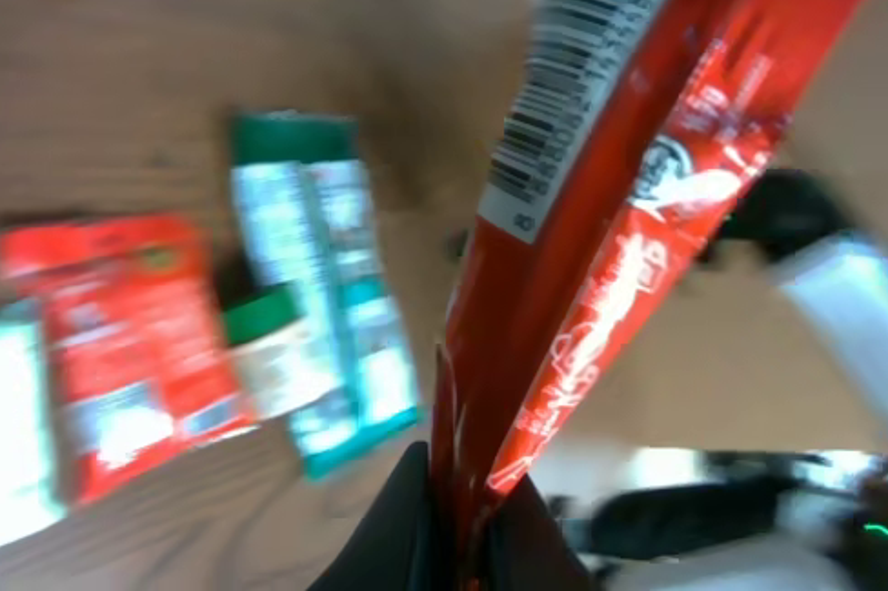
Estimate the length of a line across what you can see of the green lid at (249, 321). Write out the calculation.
Actual span ~ 4.8 cm
Edges: (226, 333), (291, 300)
Span in the image = sqrt((291 - 226)**2 + (333 - 300)**2) = 73 px
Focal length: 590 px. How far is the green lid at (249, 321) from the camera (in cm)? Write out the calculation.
Distance = focal length * actual span / span in the image = 590 * 4.8 / 73 = 38.8 cm
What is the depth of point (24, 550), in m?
0.33
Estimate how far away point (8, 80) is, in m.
0.36
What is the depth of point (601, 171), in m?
0.07
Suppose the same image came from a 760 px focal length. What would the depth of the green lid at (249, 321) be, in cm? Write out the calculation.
Distance = focal length * actual span / span in the image = 760 * 4.8 / 73 = 50.0 cm
